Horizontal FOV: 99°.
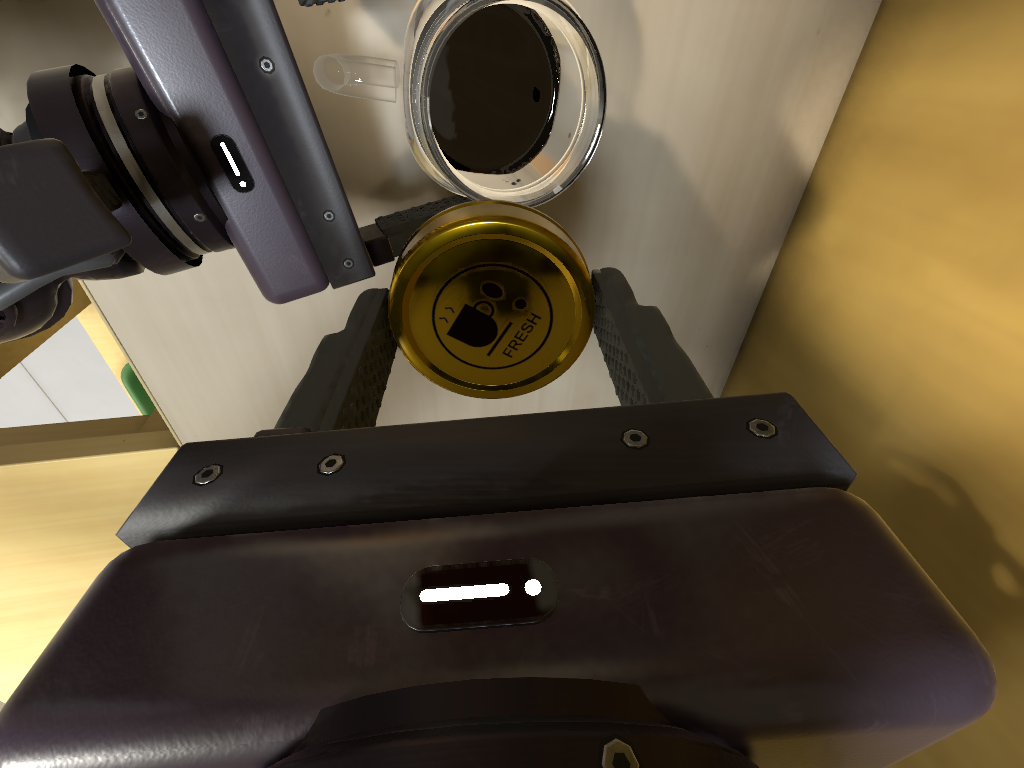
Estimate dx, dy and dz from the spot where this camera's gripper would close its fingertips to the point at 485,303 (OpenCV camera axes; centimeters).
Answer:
(-0.2, 0.3, -1.3)

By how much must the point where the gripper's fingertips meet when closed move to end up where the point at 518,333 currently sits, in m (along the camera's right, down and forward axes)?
(0.009, 0.012, -0.006)

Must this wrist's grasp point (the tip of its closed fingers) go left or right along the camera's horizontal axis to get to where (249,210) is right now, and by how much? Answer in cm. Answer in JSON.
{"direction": "left", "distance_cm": 9.2}

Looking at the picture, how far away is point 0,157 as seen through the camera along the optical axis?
8.7 centimetres

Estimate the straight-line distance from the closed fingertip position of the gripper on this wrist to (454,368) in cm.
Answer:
2.8

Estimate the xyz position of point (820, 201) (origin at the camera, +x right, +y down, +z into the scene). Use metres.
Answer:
(0.223, -0.132, 0.318)

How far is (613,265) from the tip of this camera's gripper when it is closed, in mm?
206

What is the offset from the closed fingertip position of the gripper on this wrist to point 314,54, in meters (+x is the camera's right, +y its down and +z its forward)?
(-0.097, -0.144, 0.070)

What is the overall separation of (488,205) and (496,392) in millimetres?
68

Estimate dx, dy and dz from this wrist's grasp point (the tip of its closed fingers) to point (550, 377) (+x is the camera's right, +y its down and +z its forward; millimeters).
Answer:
(22, 27, 6)

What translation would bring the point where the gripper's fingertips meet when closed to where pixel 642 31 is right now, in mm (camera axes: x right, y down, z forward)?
(82, -172, 91)

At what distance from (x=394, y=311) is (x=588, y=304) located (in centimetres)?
6.5

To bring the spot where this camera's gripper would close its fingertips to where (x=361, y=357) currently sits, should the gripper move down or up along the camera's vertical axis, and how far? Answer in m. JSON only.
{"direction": "down", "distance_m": 0.022}

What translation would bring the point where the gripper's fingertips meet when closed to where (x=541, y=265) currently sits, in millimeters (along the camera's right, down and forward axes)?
(17, -8, -21)

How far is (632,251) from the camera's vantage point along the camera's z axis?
33.4 cm

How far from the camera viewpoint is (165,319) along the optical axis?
0.301 meters

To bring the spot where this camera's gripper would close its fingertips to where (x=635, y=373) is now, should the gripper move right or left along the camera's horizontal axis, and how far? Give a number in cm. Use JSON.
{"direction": "right", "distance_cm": 3.8}

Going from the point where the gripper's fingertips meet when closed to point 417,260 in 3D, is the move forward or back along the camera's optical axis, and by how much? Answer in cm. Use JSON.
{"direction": "back", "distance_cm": 2.5}

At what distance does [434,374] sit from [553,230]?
6.6 centimetres

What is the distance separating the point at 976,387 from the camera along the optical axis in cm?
23.6
